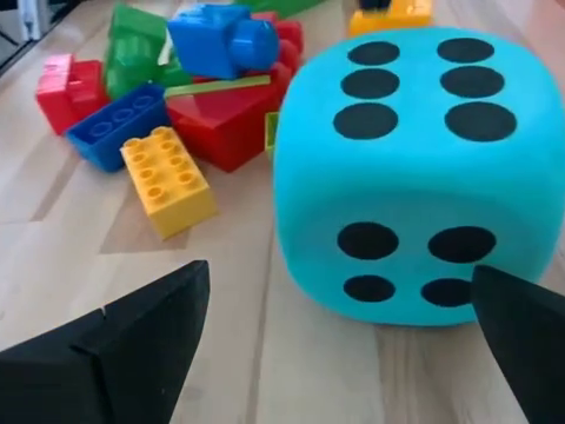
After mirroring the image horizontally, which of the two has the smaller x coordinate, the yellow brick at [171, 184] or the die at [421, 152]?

the die

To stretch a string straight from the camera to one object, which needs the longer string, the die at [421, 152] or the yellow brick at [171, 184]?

the yellow brick

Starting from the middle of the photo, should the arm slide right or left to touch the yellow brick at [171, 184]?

left

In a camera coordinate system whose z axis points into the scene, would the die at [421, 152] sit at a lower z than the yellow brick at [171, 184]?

yes

